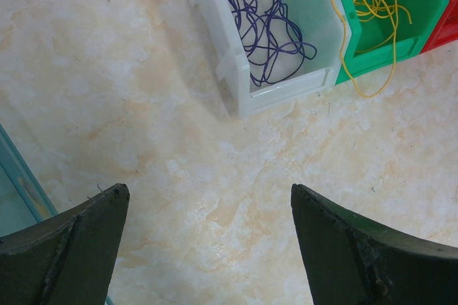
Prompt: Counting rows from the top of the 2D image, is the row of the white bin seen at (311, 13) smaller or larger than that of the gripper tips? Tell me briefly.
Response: The row number is smaller for the white bin seen at (311, 13).

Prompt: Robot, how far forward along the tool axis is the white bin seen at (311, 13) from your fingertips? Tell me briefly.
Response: 22.5 cm from the fingertips.

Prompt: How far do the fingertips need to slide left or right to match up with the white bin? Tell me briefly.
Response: Just about 10.9 cm to the right.

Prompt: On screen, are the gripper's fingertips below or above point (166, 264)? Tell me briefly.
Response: In the image, the gripper's fingertips are above point (166, 264).

